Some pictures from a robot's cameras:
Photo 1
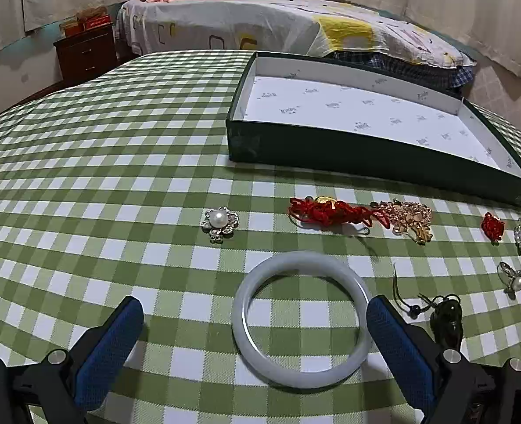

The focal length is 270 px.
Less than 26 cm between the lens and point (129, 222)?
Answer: Yes.
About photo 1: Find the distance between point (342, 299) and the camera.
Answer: Around 12.9 cm.
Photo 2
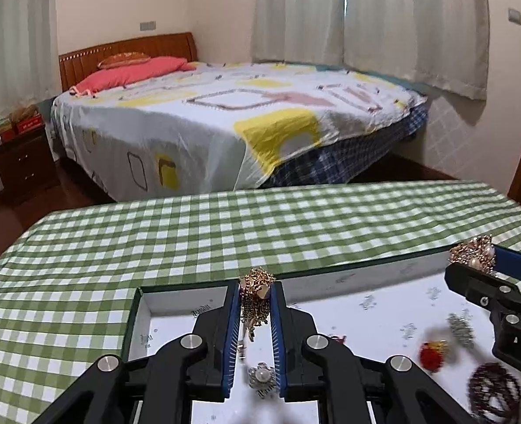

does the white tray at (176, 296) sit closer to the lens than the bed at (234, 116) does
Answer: Yes.
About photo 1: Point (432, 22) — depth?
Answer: Around 113.2 cm.
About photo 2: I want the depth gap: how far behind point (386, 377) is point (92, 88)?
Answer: Around 137.8 cm.
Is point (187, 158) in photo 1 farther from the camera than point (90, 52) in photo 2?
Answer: No.
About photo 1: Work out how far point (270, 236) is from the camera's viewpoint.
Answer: Around 15.5 cm.
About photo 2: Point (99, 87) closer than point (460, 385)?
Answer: No.
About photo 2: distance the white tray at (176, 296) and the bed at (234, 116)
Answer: Around 37.8 cm.
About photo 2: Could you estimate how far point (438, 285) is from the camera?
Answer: Around 23.0 cm.
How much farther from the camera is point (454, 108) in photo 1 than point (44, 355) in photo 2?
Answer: 16.1 cm.
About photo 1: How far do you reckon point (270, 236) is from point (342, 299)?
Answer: Around 5.4 cm.
